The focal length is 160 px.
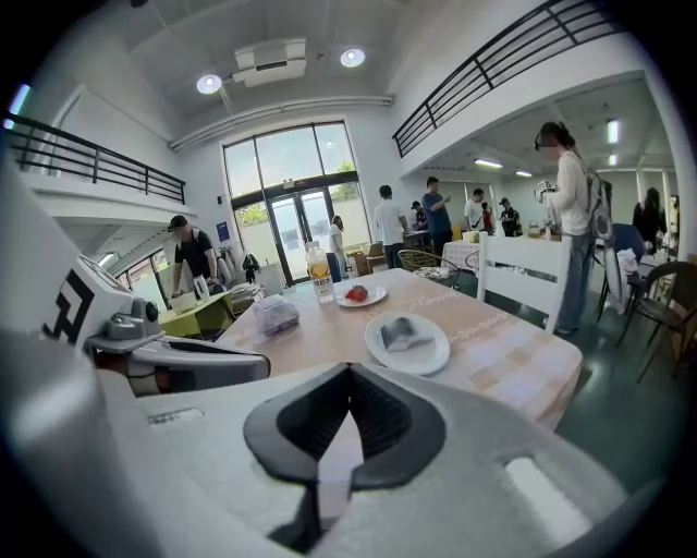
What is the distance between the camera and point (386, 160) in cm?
370.9

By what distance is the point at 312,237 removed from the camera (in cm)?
400.0

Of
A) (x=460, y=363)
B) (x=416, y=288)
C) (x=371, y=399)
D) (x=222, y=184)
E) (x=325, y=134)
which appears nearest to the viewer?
(x=371, y=399)

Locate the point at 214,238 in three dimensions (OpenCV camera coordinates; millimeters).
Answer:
(-3286, -1009, 3234)

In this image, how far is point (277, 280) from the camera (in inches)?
141.07

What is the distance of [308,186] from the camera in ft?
12.051

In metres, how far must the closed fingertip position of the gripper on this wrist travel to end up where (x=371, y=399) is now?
0.037

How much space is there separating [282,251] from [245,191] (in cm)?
181.1

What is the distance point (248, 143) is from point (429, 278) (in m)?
5.130

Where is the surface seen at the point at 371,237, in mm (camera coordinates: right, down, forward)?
(546, -1100, 4113)

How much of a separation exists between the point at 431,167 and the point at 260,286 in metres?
5.312

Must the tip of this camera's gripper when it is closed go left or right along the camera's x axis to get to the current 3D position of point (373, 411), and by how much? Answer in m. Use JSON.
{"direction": "right", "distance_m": 0.019}

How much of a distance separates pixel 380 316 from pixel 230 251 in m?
4.268

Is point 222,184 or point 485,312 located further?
point 222,184

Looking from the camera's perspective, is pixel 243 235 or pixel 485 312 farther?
pixel 243 235

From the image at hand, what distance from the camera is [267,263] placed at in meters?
3.873

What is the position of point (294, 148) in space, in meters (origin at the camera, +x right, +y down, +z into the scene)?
(-1.410, -3.309, 3.386)

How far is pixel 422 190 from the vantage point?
13.136 ft

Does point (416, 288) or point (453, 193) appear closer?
point (416, 288)

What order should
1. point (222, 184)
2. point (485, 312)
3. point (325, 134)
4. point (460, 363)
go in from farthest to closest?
point (325, 134), point (222, 184), point (485, 312), point (460, 363)

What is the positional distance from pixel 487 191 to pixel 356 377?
6467 millimetres

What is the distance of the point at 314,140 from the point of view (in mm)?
3425

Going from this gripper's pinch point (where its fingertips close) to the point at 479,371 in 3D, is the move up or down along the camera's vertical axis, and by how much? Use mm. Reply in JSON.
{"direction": "down", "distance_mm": 62}

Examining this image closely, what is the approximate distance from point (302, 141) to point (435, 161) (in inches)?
133.25

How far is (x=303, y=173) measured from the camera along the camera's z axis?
357.4cm

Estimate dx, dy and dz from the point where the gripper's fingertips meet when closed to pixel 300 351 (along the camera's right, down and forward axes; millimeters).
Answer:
(-90, 84, 187)

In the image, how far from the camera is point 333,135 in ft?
11.462
